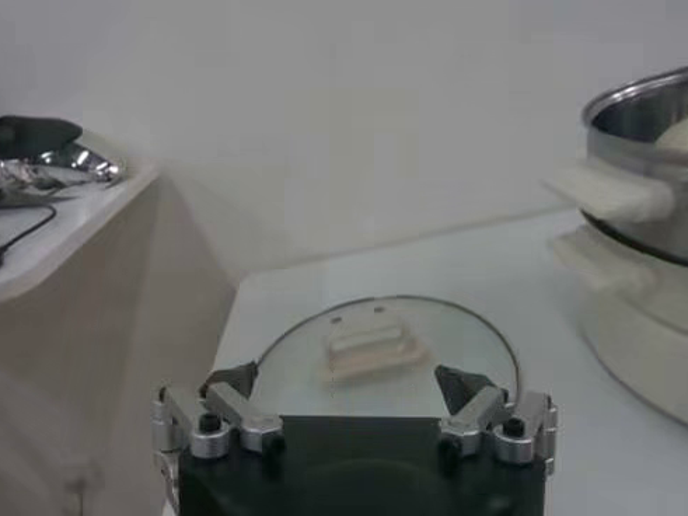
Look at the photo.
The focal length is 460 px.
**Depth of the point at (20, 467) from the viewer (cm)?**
96.1

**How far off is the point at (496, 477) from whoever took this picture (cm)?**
13.8

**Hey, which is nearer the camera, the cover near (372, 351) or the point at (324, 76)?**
cover near (372, 351)

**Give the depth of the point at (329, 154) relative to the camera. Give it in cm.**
67.5

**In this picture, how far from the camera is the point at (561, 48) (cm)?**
61.5

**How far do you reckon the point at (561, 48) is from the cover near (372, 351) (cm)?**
47.9

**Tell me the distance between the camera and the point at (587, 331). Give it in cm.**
45.4

